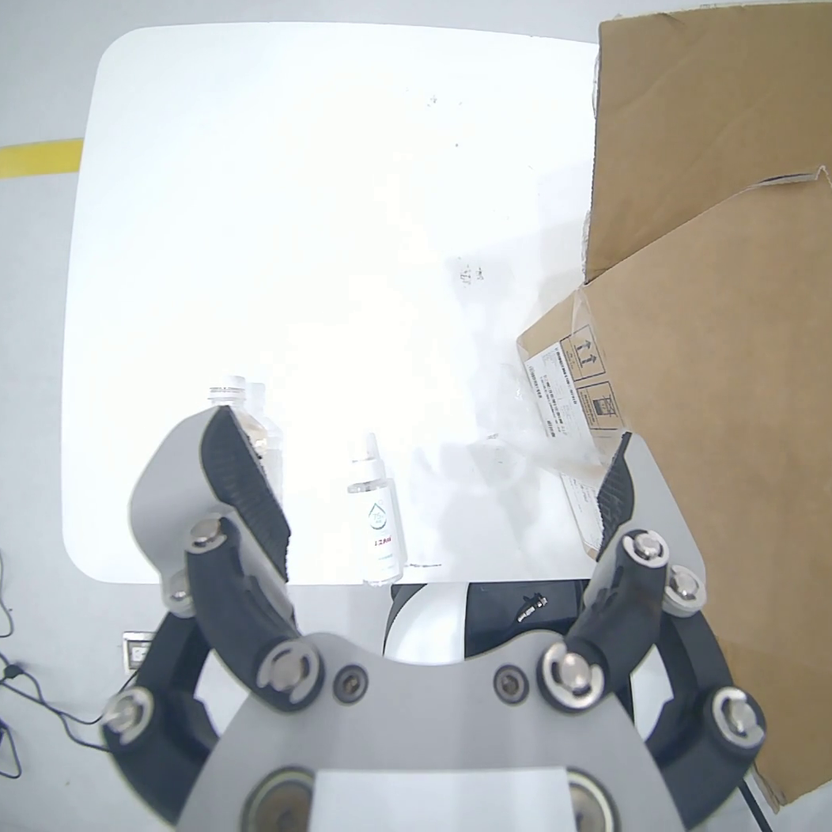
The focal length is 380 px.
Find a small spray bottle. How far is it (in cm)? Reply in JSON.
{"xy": [374, 511], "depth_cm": 33.6}
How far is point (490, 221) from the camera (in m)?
0.391
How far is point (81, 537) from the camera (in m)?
0.359
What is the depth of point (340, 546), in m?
0.376
